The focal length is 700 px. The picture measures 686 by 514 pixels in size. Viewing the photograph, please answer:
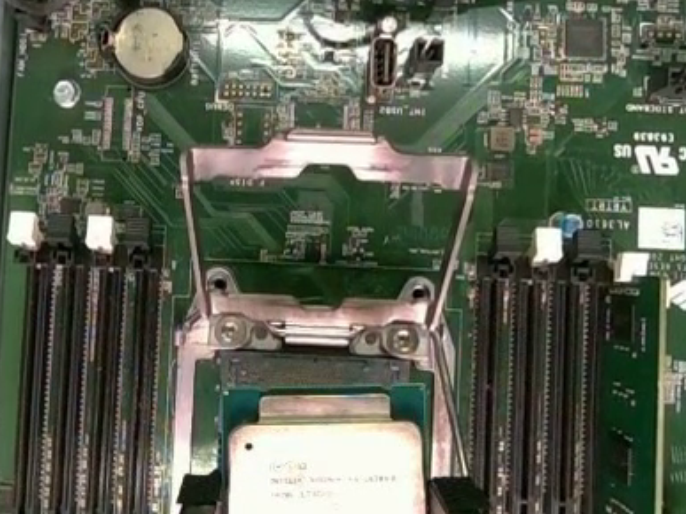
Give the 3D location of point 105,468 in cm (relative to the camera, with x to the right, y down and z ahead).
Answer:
(-6.5, 5.8, 19.0)

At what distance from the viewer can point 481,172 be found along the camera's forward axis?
19.9 centimetres

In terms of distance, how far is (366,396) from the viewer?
15.4cm

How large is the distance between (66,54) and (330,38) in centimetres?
7.6

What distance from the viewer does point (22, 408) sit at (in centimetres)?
18.8

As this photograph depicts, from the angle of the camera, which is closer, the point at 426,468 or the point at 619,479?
the point at 426,468

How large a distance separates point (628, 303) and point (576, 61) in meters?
0.070

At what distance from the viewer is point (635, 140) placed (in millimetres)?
201

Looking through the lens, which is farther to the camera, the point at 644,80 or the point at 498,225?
the point at 644,80

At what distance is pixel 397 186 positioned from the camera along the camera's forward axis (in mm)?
198

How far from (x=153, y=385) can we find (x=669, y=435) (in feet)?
0.465

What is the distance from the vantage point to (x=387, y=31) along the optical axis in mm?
188

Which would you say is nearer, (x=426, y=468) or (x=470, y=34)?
(x=426, y=468)

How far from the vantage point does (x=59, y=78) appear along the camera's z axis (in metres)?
0.194

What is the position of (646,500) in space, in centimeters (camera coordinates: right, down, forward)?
(7.0, 5.6, 16.9)

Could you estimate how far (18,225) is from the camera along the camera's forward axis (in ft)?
0.573

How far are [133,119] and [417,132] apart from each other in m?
0.080

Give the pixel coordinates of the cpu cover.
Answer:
(312, 162)
